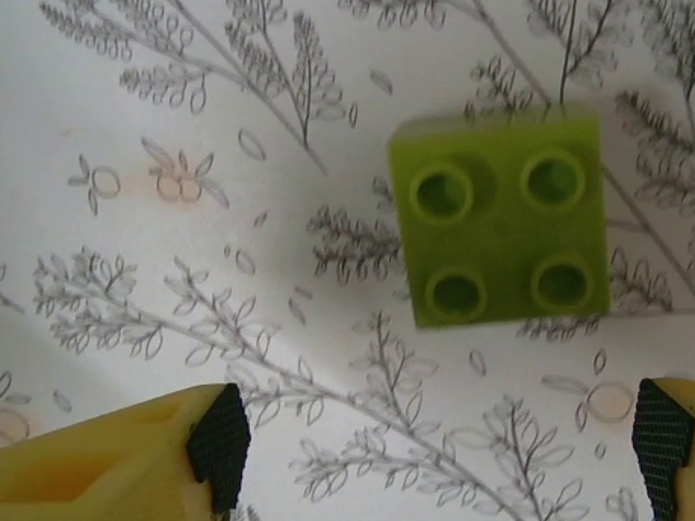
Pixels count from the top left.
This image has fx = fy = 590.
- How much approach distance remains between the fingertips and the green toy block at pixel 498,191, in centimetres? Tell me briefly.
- Something like 1.0 cm.
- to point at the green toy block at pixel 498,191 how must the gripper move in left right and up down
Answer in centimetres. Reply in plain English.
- 0.9 cm to the right and 3.3 cm up to line up with the green toy block at pixel 498,191.
